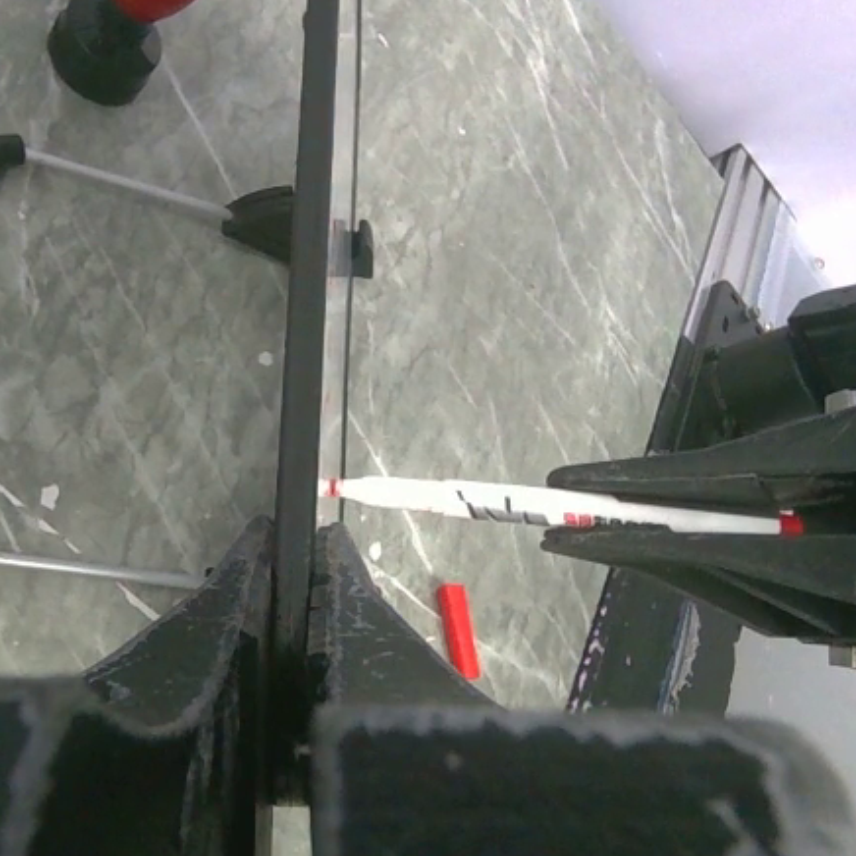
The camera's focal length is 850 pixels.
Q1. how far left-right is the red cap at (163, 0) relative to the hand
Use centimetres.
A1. 5.8 cm to the left

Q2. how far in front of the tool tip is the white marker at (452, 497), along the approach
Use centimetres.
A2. 4.7 cm

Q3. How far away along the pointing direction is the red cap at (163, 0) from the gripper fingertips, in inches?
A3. 9.0 in

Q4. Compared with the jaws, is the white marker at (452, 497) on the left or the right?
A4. Right

